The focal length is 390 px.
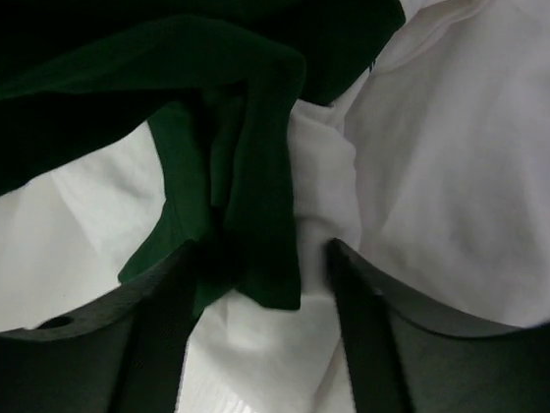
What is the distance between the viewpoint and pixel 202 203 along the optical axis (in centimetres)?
15.6

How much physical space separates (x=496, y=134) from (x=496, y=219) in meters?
0.032

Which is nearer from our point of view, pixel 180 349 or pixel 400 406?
pixel 400 406

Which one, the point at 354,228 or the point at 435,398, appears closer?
the point at 435,398

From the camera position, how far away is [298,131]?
148mm

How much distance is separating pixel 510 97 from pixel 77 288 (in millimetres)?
284

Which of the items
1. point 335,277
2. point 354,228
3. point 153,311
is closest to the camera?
point 153,311

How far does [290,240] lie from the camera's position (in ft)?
0.487

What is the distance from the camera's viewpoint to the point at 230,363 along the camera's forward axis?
7.32 inches

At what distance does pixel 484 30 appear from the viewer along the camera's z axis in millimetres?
145

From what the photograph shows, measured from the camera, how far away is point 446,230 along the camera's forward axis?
0.502 feet

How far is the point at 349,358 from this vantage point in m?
0.123

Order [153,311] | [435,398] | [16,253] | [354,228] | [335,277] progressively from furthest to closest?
[16,253] > [354,228] > [335,277] > [153,311] > [435,398]

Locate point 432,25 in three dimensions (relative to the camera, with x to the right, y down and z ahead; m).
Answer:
(0.061, -0.071, 0.147)

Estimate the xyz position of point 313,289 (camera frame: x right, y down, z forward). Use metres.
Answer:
(0.016, 0.034, 0.157)

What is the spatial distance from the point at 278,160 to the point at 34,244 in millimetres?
255

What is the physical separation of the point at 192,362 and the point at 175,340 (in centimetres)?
11.7

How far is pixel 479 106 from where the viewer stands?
0.480ft

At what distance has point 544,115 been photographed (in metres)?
0.136

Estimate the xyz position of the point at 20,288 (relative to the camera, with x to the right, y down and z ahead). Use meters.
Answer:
(-0.213, 0.068, 0.315)

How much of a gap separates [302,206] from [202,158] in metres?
0.044

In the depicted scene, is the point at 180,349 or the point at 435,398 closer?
the point at 435,398

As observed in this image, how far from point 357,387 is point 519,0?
0.482 feet
